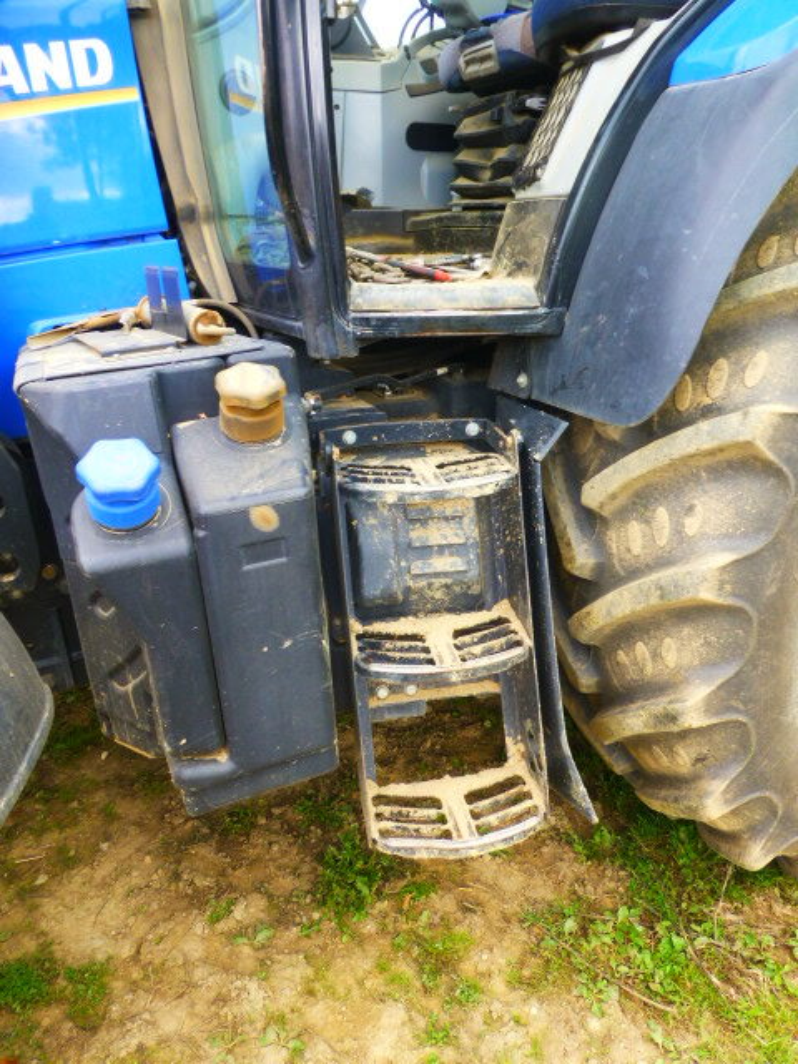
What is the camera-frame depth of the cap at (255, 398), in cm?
116.5
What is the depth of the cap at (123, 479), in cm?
106.0
